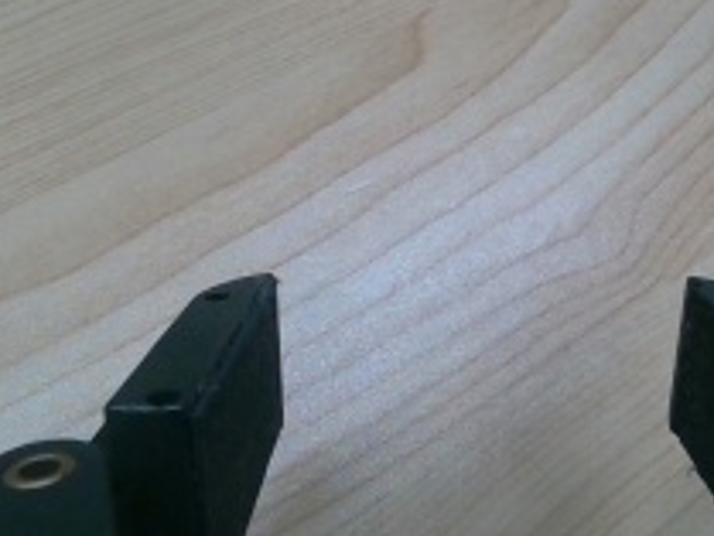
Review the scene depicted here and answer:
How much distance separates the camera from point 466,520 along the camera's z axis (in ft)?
0.376

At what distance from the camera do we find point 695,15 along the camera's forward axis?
0.175 m

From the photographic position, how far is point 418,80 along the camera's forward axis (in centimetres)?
16.3

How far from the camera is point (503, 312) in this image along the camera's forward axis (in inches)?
5.25

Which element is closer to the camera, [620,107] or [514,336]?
[514,336]

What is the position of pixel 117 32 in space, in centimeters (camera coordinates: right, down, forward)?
(-5.3, -5.2, 17.0)

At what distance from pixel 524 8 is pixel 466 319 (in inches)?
3.36

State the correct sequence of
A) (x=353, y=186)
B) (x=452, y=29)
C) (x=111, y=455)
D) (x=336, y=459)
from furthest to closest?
(x=452, y=29) > (x=353, y=186) > (x=336, y=459) > (x=111, y=455)

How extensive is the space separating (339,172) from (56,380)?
64mm

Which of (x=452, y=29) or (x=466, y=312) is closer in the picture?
(x=466, y=312)

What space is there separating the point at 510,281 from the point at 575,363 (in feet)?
0.063

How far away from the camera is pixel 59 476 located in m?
0.068

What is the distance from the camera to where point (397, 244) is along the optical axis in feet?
0.463

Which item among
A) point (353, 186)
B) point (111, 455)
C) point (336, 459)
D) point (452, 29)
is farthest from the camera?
point (452, 29)

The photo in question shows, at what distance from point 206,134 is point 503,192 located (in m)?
0.061

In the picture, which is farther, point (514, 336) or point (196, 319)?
point (514, 336)

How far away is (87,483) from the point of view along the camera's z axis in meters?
0.066

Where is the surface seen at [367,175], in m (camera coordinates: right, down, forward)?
(0.002, -0.018, 0.149)

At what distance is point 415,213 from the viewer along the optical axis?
14.4 centimetres

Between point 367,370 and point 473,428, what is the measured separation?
2.1 cm

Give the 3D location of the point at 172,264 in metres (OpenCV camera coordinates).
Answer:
(-0.034, -0.001, 0.139)

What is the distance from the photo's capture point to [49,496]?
0.213 ft

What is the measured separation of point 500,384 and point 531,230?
0.033 meters
